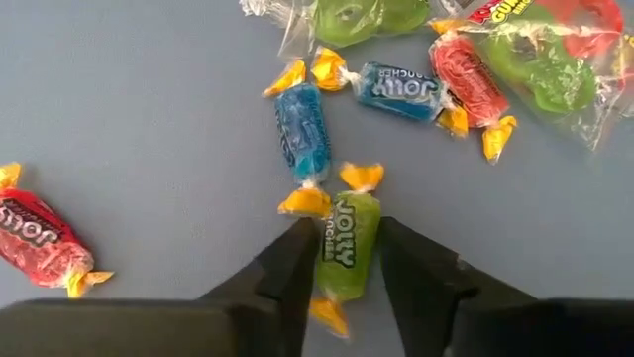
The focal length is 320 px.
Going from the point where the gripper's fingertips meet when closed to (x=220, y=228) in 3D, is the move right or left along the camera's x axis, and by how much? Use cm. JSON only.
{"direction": "left", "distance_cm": 4.3}

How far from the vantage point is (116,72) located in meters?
0.113

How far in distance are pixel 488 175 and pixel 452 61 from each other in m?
0.042

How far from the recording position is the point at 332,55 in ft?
0.360

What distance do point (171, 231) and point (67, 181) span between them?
0.039 meters

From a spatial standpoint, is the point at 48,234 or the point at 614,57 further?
the point at 614,57

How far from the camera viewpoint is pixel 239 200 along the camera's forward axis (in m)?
0.108

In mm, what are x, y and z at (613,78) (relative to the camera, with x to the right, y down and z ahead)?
(108, -37, 116)

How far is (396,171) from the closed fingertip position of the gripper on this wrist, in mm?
28

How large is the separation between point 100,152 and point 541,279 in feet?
0.512

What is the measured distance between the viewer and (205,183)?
0.108 metres

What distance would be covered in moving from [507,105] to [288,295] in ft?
0.322

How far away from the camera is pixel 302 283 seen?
78 mm

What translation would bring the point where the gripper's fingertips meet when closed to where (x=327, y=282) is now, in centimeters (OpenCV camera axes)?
(-0.8, 1.2, -1.1)

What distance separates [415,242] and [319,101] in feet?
0.186

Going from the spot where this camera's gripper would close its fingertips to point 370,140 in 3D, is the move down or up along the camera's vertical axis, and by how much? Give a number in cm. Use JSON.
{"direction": "up", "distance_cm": 3.4}

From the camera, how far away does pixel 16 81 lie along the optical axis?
111 mm

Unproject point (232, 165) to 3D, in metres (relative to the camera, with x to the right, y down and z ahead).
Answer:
(-0.030, -0.006, 0.110)

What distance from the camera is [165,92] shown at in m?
0.113

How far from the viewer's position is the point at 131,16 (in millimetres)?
117

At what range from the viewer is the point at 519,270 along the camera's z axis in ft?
0.354

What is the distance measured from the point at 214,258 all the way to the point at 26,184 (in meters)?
0.067

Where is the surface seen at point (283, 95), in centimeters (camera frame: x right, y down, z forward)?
(-1.2, -2.9, 11.0)
